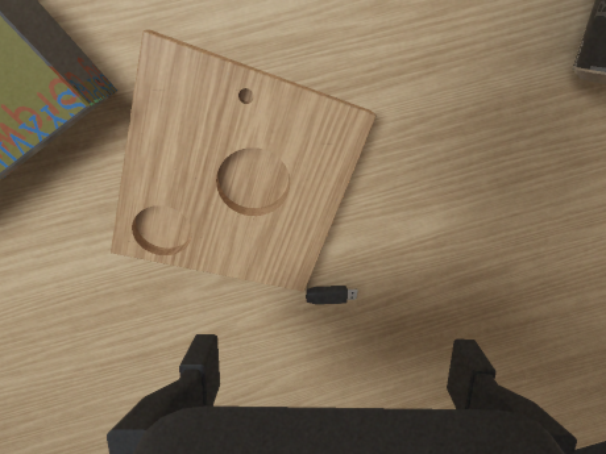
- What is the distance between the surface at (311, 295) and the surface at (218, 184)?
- 89 mm
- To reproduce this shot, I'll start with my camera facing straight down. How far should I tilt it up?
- 28°
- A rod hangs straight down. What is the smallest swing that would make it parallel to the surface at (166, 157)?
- 90°
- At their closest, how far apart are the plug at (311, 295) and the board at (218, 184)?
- 6 mm
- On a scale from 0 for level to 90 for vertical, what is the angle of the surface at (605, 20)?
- 85°
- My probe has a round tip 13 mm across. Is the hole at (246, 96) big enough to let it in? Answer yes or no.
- no
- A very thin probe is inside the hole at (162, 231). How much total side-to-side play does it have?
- 29 mm
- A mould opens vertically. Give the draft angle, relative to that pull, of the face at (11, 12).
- 1°
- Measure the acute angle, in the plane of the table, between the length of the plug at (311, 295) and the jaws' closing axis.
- 2°
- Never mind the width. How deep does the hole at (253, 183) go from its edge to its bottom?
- 10 mm
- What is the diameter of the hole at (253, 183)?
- 37 mm
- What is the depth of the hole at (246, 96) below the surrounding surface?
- 7 mm
